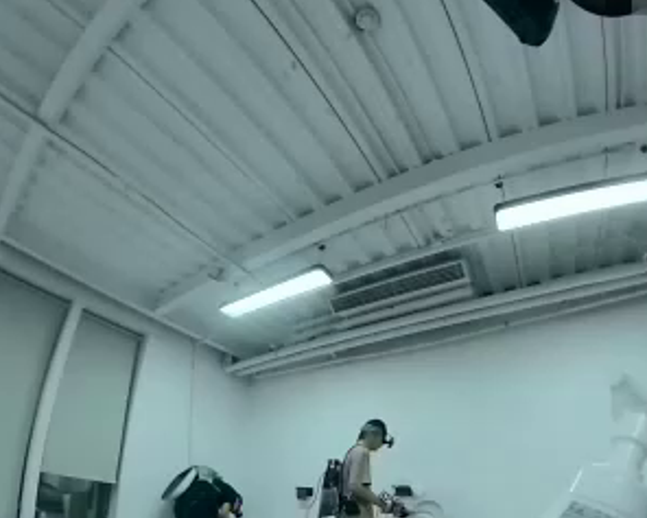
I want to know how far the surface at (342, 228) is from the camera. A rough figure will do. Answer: 8 feet
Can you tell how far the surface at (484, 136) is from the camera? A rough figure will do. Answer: 6 feet
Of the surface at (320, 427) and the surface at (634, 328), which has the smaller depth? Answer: The surface at (634, 328)
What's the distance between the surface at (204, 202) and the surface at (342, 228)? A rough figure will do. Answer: 3 feet
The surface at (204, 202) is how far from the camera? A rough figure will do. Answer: 8 feet
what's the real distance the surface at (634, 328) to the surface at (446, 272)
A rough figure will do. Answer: 6 feet
